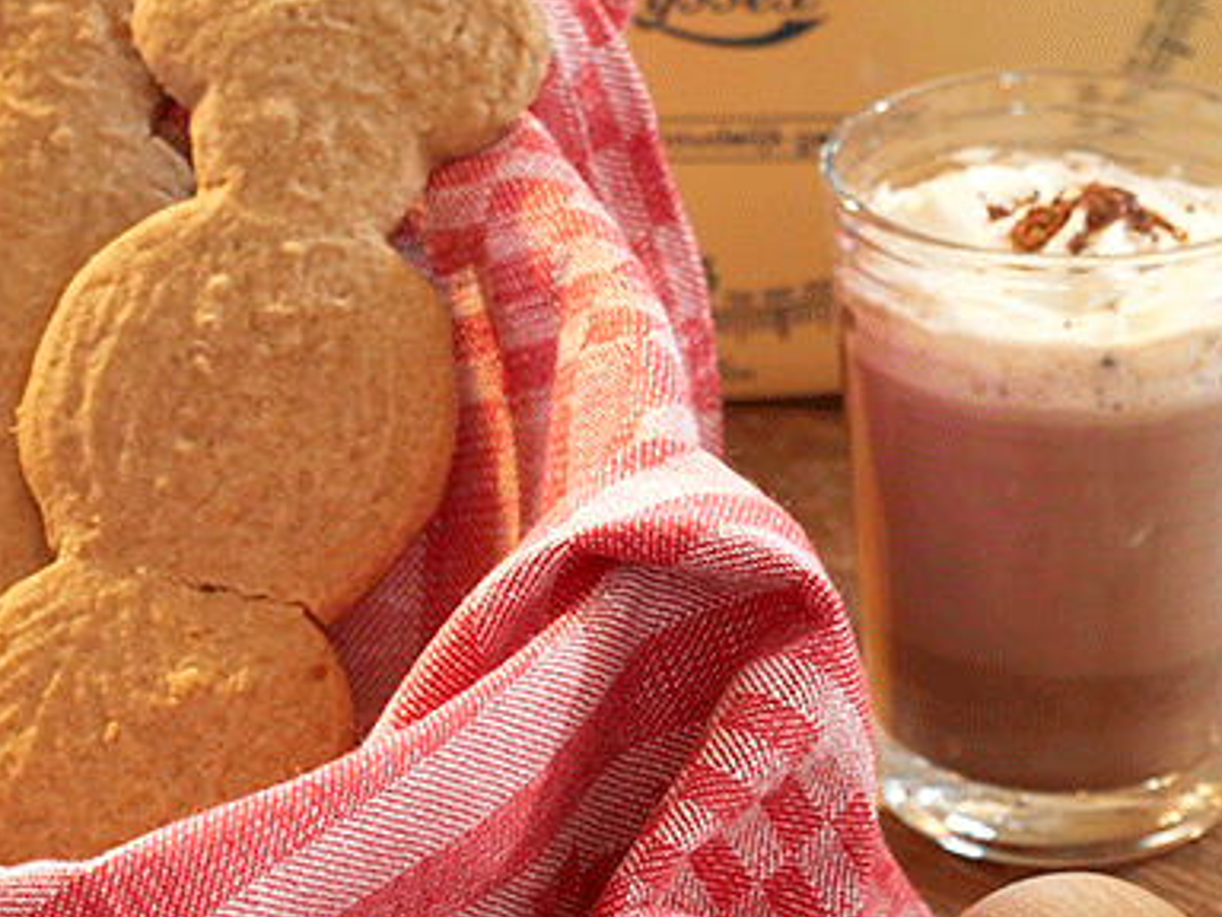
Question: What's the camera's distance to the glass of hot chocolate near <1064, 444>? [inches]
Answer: About 23.0 inches.

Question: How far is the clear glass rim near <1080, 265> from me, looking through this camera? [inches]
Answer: About 22.7 inches.

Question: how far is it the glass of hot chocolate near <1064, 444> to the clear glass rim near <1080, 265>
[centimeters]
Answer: About 2.5 centimeters.

